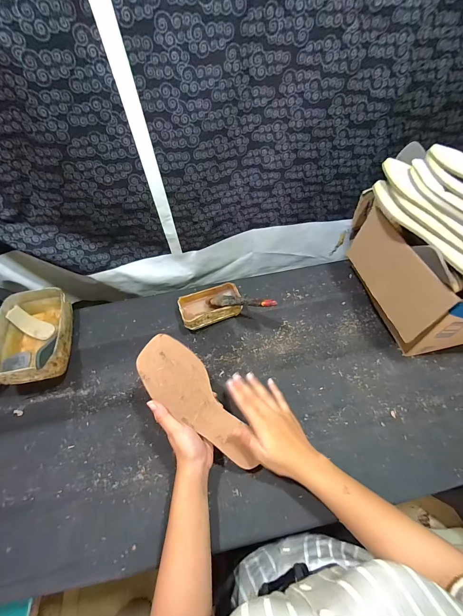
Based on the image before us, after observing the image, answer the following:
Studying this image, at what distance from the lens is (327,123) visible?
0.595m

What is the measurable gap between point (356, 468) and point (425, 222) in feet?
1.260

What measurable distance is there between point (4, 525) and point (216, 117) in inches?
29.84

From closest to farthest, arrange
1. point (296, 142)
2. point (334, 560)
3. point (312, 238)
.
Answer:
point (334, 560) → point (296, 142) → point (312, 238)

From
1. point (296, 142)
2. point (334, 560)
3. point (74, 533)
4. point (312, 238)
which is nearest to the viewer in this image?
point (334, 560)

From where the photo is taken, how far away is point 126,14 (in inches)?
15.73

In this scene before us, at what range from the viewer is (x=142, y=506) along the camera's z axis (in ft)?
1.367

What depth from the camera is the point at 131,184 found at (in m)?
0.582

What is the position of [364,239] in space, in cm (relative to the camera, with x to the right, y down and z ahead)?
(25.7, -13.2, 54.0)

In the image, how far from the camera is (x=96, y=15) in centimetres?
39.2

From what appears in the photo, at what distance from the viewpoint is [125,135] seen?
0.515 meters

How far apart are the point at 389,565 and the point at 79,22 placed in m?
0.727

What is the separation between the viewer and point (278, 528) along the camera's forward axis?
0.399 meters

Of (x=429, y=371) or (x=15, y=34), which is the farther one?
(x=429, y=371)

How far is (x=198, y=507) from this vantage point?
360 millimetres

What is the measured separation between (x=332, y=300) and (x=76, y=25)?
0.627 meters

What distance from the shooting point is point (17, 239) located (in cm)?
62.1

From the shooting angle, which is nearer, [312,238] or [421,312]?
[421,312]

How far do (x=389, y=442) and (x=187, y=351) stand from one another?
0.356 meters

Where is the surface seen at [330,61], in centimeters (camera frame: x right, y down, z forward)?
(18.1, -45.1, 51.1)

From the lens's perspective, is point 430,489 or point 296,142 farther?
point 296,142

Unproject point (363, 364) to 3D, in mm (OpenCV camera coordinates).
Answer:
(248, 107, 526)

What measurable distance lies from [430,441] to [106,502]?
516 millimetres
